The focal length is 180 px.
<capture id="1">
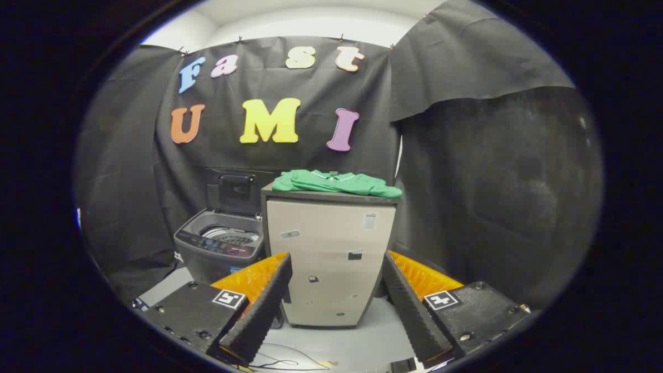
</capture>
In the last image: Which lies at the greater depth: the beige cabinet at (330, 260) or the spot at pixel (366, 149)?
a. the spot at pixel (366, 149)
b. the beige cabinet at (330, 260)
a
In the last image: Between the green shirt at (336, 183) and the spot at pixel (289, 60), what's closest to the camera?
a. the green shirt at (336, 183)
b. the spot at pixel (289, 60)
a
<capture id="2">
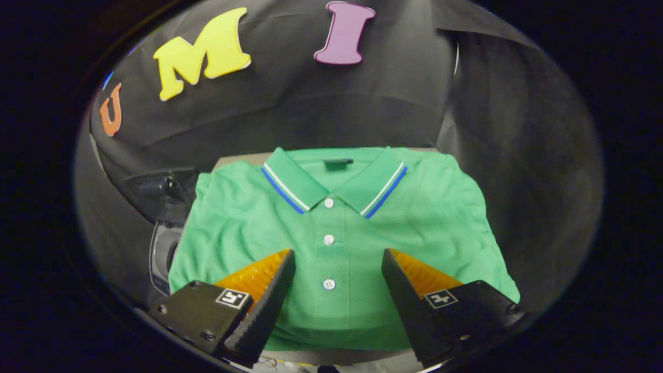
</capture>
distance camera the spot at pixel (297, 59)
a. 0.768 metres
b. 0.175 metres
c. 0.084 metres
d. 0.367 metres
d
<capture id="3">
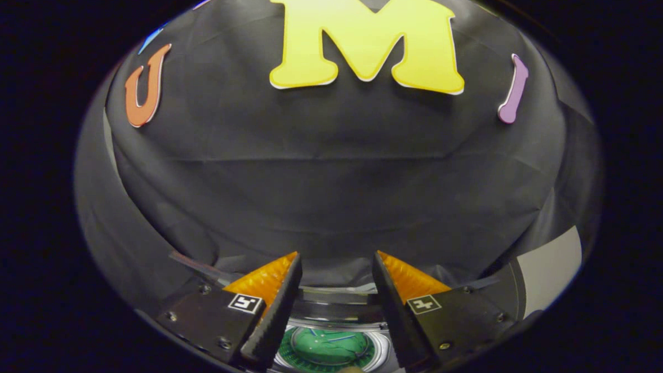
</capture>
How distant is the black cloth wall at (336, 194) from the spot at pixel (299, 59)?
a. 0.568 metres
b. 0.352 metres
b
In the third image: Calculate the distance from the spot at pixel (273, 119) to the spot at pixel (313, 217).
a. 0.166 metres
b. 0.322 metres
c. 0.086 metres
b
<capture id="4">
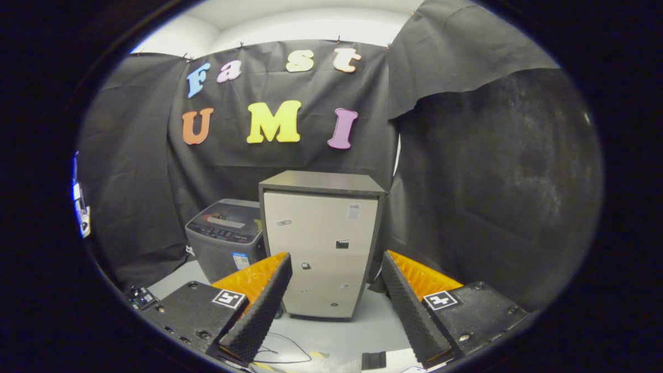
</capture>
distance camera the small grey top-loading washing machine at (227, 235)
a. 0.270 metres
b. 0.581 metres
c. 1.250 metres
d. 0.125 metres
b
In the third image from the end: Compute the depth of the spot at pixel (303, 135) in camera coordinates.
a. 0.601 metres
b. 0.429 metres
a
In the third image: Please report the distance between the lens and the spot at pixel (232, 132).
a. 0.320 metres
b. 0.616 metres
a
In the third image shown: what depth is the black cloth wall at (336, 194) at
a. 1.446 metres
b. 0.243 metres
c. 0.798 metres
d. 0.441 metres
d
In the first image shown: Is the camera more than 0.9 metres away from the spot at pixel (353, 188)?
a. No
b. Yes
a
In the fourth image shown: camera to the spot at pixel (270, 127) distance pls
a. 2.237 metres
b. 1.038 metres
b
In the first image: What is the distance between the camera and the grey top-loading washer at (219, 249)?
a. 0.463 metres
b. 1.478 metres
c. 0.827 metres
a
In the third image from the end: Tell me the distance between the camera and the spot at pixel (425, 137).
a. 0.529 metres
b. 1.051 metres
a
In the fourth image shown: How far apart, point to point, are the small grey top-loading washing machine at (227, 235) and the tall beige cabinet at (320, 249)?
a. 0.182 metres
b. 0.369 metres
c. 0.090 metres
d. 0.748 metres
b
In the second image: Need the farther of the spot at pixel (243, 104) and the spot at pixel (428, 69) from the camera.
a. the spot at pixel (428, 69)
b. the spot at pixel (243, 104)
b
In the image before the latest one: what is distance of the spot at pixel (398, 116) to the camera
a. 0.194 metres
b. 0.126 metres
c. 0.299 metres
c
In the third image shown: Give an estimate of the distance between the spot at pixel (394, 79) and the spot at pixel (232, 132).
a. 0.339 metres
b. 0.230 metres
a
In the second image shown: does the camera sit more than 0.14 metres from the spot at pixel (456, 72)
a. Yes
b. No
a
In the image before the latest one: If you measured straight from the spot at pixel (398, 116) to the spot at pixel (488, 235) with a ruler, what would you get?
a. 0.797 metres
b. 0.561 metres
a
